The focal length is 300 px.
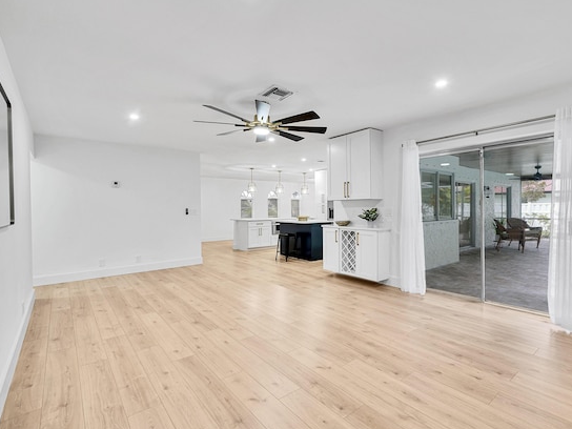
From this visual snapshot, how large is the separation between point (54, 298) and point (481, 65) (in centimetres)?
608

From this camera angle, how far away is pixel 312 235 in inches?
294

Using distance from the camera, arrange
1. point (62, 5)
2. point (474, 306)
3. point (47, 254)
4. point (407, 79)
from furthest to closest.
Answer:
1. point (47, 254)
2. point (474, 306)
3. point (407, 79)
4. point (62, 5)

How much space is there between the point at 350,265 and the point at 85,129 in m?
4.97

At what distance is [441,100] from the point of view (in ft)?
11.9

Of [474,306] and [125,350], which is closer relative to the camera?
[125,350]

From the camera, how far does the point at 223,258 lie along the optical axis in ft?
26.0

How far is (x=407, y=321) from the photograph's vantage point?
3457 millimetres

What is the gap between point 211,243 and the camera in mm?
11312

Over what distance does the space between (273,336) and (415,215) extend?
2.80 meters

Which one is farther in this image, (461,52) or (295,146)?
(295,146)

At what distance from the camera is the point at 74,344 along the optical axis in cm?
299

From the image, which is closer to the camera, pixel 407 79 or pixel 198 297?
pixel 407 79

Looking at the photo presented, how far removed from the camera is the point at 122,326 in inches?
134

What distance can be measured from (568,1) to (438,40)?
76cm

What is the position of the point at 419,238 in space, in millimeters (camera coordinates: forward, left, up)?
(4486, -2000, -353)

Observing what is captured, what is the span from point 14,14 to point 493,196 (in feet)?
17.1

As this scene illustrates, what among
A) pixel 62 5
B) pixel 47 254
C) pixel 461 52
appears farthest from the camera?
pixel 47 254

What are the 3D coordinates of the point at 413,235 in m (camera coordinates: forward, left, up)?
(4.49, -1.92, -0.31)

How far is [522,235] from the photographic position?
3.89m

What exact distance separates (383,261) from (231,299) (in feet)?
8.03

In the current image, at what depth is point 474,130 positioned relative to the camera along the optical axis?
3.90 m

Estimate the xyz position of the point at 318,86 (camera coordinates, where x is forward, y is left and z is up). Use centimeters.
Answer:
(324, -35, 139)
